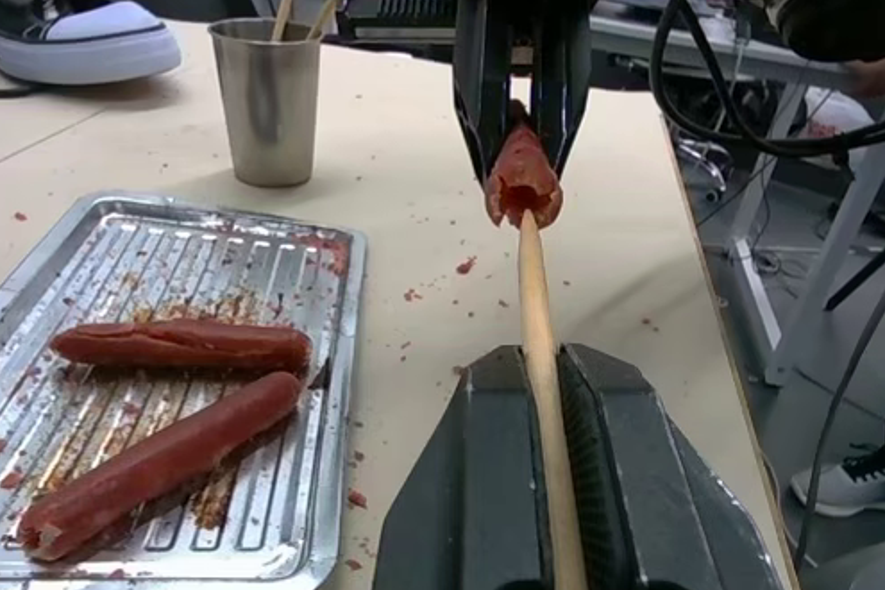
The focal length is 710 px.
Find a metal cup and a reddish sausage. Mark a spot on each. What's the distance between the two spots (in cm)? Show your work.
Metal cup: at (265, 99), depth: about 40.7 cm
Reddish sausage: at (522, 179), depth: about 15.0 cm
Offset across the image: about 16.8 cm
Depth offset = 40.7 - 15.0 = 25.7 cm
Straight-line distance = sqrt(offset across the image^2 + depth offset^2) = sqrt(16.8^2 + 25.7^2) = 30.7 cm
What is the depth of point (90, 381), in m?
0.260
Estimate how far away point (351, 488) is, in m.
0.234
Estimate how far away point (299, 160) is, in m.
0.439
